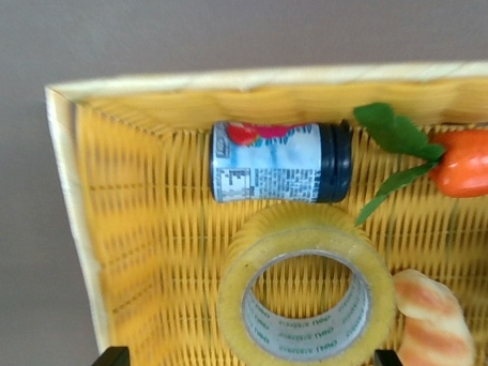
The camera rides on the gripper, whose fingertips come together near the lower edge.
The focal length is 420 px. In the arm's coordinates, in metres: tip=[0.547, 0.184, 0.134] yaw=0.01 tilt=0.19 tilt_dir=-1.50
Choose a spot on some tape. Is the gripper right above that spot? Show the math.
Tape: at (308, 306)
Where the gripper would land: (261, 265)
Offset right in the picture ≈ 0.032 m
Offset up in the picture ≈ -0.061 m
Picture right, in the arm's axes = (cos(yaw), sin(yaw)) = (cos(0.01), sin(0.01)) = (1.000, 0.010)
Picture up, in the arm's axes = (-sin(yaw), cos(yaw)) = (-0.010, 1.000)
Move = offset right · picture right + offset up · picture up = 0.032 · (1.000, 0.010) + (-0.061) · (-0.010, 1.000) = (0.033, -0.061) m
Target = tip + move = (0.547, 0.184) + (0.033, -0.061) = (0.580, 0.123) m
Length of the move = √(0.033² + (-0.061)²) = 0.069 m
Lined up (within 0.02 m)? 0.069 ≥ 0.02, so no
